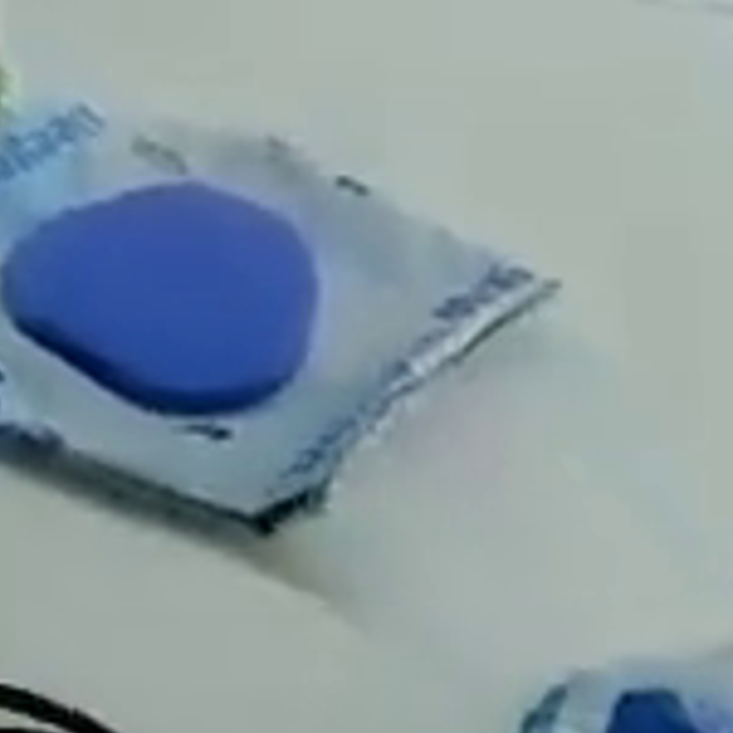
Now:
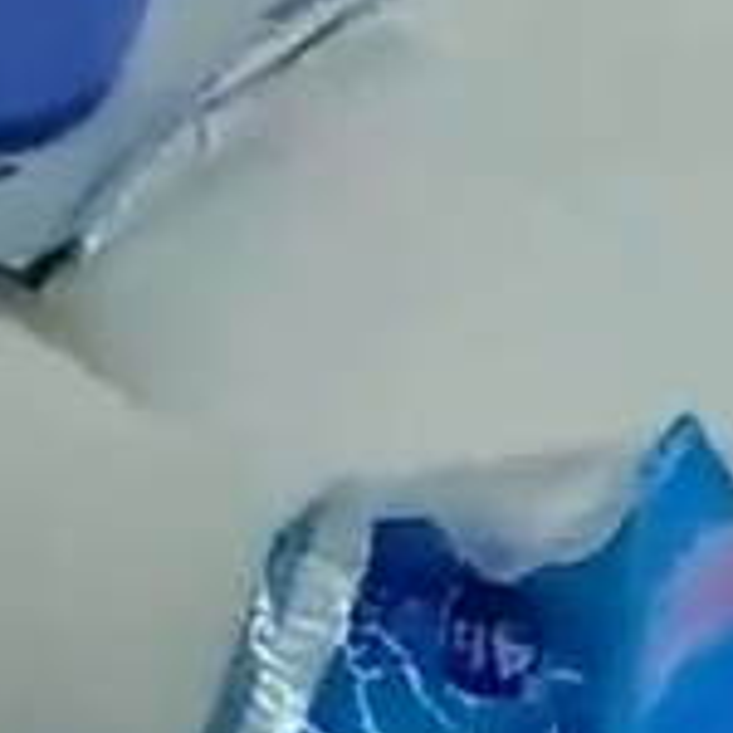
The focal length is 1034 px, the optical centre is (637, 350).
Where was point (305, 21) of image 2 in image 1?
[473, 321]
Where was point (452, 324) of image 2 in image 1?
[624, 563]
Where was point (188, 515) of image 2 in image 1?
[421, 714]
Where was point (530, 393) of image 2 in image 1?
[693, 613]
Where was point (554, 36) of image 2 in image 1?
[672, 328]
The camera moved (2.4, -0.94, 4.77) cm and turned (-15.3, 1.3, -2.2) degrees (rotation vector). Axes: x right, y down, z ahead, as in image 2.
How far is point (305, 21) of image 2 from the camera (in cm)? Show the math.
In image 1: (473, 321)
Lens distortion: too large to triangulate
Depth by eye ≈ 19.7 cm
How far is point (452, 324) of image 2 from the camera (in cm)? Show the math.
In image 1: (624, 563)
Lens distortion: small
With the camera's turn undone = (624, 563) rotated by (15.3, -1.3, 2.2) degrees = (598, 283)
Shift in x = 598 - 452 = 146 px
Pixels from centre = 598 - 637 = -39 px
Depth = (focal length × move right - pixels from centre × move ahead) / shift = (1034 × 2.4 - (-39) × 4.77) / 146 = (2481.6 - (-186.03)) / 146 = 2667.63 / 146 = 18.3 cm
